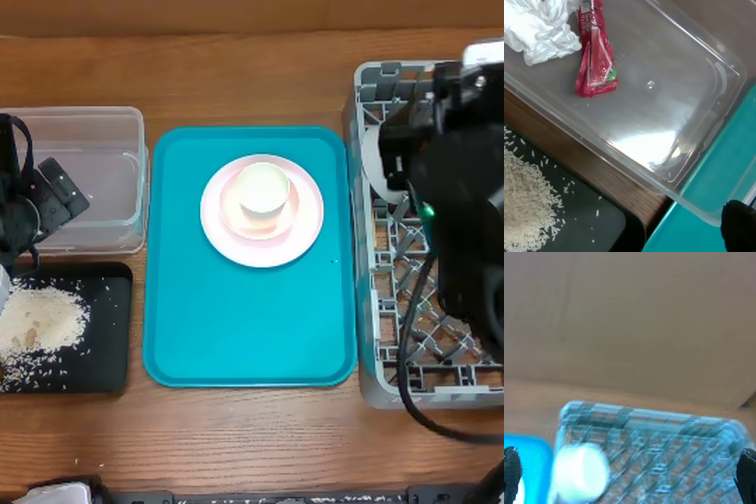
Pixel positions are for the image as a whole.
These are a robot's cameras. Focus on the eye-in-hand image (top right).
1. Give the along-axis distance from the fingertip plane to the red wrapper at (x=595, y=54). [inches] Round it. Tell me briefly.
Estimated 7 in.
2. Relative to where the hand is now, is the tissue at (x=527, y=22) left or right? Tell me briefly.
Hmm, left.
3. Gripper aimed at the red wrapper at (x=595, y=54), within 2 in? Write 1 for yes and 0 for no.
1
